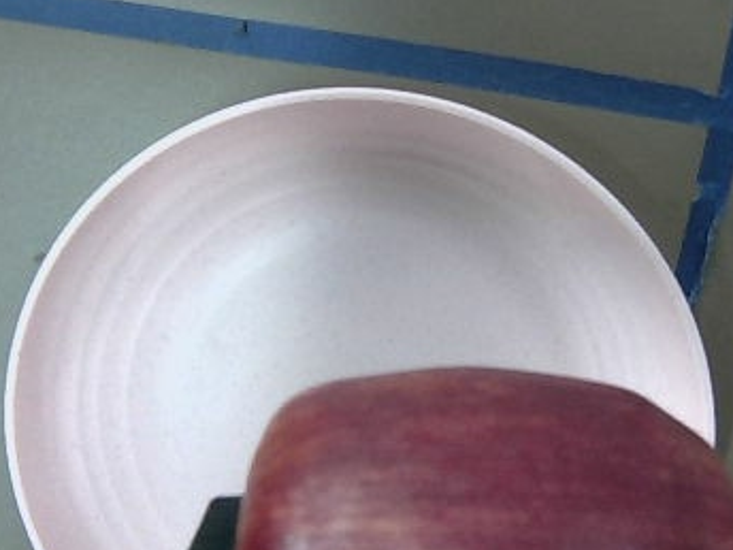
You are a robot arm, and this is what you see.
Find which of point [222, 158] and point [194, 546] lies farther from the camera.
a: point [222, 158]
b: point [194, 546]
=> a: point [222, 158]
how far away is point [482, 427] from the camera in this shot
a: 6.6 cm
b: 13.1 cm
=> b: 13.1 cm
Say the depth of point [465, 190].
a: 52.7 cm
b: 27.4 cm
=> b: 27.4 cm
